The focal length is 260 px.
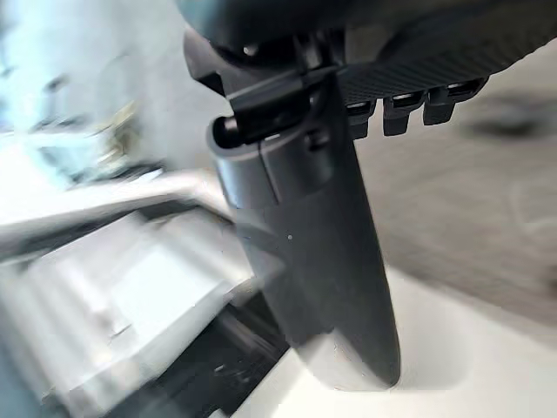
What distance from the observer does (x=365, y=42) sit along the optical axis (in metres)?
0.048

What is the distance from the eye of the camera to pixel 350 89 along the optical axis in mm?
66

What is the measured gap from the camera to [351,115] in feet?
0.392

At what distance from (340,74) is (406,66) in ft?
0.051

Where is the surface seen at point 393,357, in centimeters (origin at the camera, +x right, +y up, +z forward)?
(3.4, -4.6, 8.3)

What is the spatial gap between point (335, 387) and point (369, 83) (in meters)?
0.093

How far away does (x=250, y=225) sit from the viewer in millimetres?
60

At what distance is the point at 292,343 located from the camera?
82mm

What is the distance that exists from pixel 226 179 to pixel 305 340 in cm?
5.3

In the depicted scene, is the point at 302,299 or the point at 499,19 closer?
the point at 499,19

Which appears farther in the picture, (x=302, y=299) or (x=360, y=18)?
(x=302, y=299)

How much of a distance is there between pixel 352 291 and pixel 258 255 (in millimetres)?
25

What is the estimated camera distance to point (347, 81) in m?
0.061

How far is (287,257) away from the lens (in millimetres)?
61

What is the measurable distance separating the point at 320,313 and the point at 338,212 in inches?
1.17

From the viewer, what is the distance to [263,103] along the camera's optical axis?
50 mm

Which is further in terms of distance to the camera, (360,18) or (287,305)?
(287,305)

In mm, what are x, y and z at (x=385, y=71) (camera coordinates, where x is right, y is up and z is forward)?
(23, 32, 60)

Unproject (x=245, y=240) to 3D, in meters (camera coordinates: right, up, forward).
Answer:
(-0.010, -0.007, 0.064)

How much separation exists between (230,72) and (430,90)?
9.8 centimetres

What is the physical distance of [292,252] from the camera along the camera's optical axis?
6.0 centimetres
